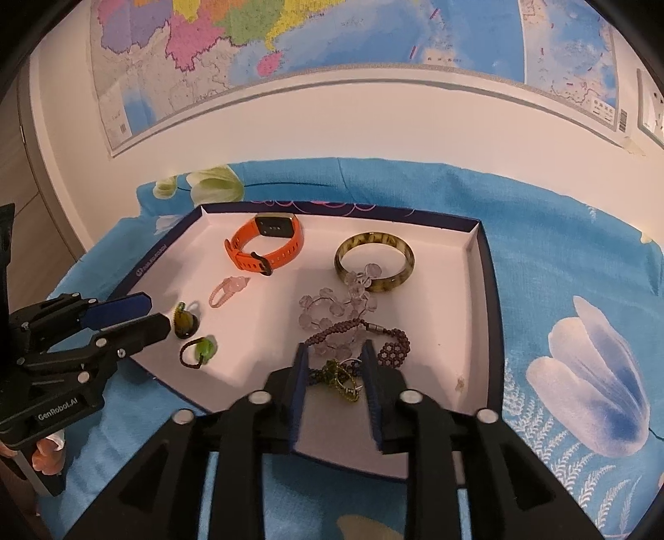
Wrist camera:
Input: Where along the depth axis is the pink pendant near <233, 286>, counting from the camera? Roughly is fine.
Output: Approximately 19 cm
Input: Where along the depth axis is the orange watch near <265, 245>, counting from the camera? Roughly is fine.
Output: Approximately 23 cm
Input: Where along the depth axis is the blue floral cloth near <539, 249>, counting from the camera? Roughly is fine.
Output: Approximately 19 cm
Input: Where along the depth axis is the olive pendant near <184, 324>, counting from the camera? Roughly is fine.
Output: Approximately 17 cm
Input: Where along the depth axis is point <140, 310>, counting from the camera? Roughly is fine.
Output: Approximately 15 cm
